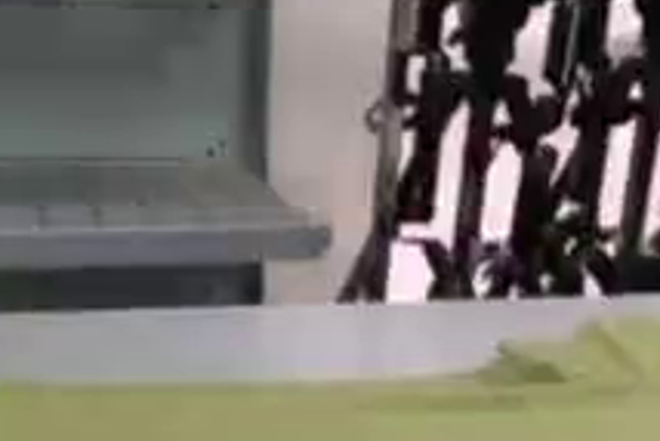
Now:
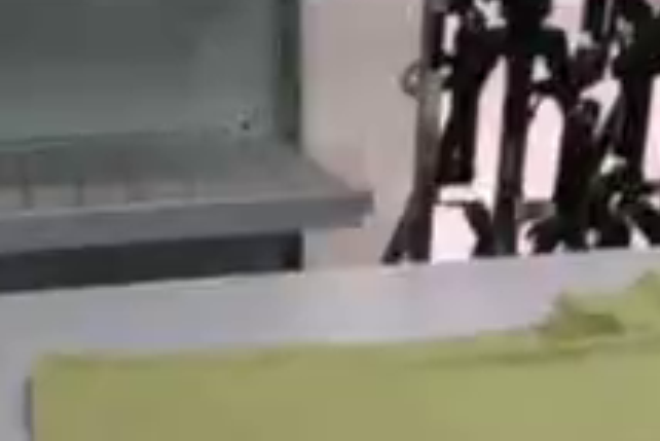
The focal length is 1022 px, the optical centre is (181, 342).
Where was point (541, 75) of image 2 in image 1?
[501, 119]
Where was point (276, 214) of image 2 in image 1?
[236, 244]
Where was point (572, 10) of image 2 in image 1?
[533, 58]
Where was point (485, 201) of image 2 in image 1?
[444, 241]
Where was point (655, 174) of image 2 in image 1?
[609, 221]
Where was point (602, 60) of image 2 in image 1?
[562, 107]
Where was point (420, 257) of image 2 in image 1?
[375, 295]
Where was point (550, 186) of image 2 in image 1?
[507, 229]
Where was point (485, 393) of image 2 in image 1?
[426, 436]
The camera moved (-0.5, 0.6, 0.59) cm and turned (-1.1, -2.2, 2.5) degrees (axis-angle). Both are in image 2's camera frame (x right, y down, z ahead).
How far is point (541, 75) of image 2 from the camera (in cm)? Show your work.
Same point in image 1: (501, 119)
Lens distortion: small
With the camera's turn undone = (501, 119) rotated by (1.1, 2.2, -2.5) degrees = (535, 80)
Parallax in x = 535 - 541 = -6 px, too small to triangulate
Depth by eye ≈ 121.8 cm
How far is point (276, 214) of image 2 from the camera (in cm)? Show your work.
Same point in image 1: (236, 244)
Lens distortion: small
With the camera's turn undone = (236, 244) rotated by (1.1, 2.2, -2.5) degrees = (271, 221)
Parallax in y = 221 - 214 = 7 px, too small to triangulate
Depth by eye ≈ 108.5 cm
